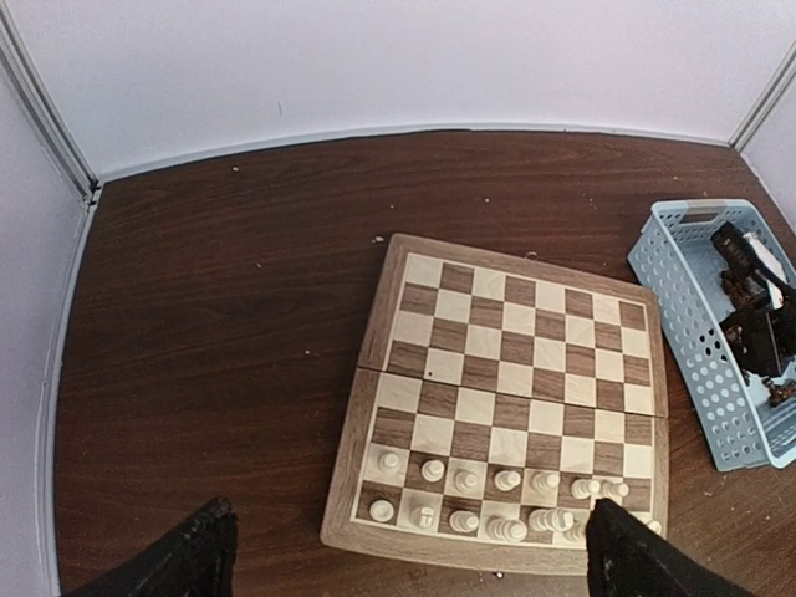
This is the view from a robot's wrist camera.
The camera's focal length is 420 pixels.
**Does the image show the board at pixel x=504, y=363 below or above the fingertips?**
Above.

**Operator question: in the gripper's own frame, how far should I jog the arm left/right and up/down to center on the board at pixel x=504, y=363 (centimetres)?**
Right: 7.7 cm; down: 9.8 cm.

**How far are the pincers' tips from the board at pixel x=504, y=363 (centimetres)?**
26.7 cm.

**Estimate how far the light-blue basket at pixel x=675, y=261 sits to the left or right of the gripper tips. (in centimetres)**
Right: 26.4 cm.

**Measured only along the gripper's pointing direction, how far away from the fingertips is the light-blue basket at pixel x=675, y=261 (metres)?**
0.290 m.

